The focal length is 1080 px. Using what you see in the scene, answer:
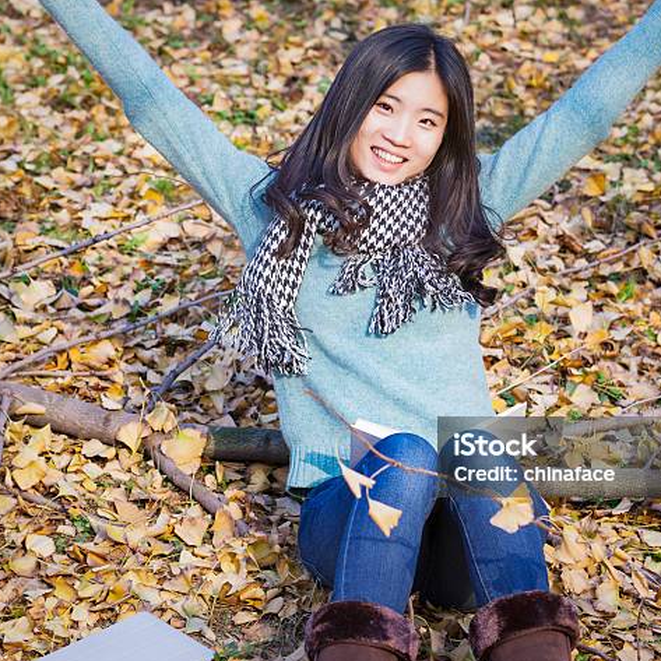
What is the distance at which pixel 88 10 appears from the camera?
2841 millimetres

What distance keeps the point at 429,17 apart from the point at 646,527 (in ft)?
13.6

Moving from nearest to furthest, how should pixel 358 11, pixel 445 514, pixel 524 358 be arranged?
1. pixel 445 514
2. pixel 524 358
3. pixel 358 11

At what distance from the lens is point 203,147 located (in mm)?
2980

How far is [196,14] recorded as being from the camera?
21.3 ft

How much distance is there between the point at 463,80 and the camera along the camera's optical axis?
2.94m

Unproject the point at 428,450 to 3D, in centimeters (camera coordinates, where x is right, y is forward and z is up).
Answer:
(24, 265, -30)

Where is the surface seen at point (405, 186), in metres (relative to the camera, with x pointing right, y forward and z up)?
(0.21, 3.01, 0.40)

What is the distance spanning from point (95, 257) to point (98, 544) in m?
1.66

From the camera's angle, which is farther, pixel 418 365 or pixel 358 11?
pixel 358 11

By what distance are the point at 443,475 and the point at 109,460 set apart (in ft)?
4.47

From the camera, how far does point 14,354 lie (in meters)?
3.89

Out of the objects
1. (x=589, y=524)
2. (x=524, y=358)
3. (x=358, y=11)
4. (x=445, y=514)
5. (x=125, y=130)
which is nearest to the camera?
(x=445, y=514)

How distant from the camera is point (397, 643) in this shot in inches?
93.4

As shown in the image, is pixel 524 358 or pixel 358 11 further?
pixel 358 11

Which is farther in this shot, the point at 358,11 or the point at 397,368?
the point at 358,11

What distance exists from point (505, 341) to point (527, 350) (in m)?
0.10

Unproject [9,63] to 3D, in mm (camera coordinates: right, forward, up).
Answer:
(-1723, 5815, 1432)

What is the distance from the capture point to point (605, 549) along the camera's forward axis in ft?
10.4

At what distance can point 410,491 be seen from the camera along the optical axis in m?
2.56

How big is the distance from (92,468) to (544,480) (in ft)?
4.63

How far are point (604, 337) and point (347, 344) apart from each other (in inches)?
55.9

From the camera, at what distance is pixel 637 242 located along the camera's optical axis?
4647mm
